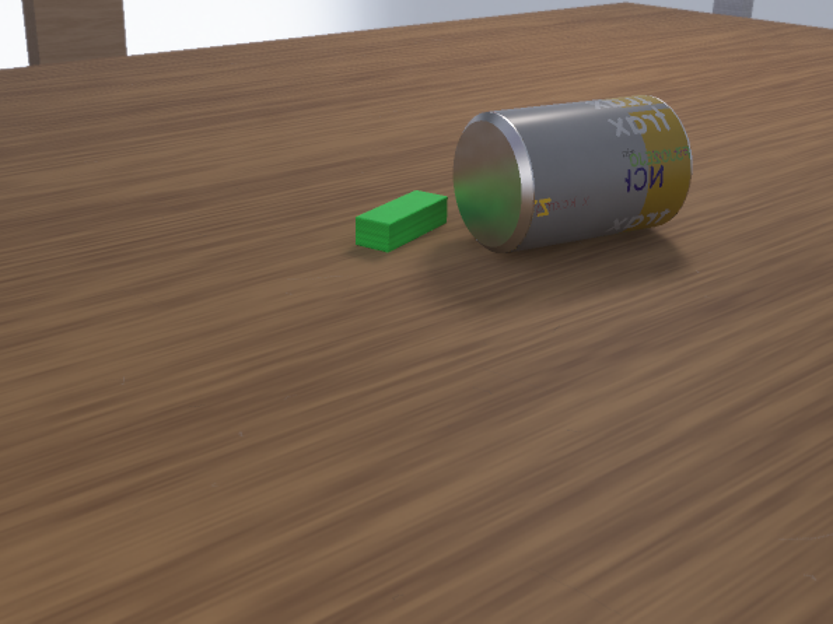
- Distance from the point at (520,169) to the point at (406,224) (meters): 0.077
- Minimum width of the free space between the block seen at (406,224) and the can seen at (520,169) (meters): 0.013
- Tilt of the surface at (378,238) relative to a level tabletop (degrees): 90
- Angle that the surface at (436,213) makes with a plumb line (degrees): 0
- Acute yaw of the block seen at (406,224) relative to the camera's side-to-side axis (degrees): 58
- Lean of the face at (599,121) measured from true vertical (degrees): 61
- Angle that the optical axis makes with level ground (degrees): 23
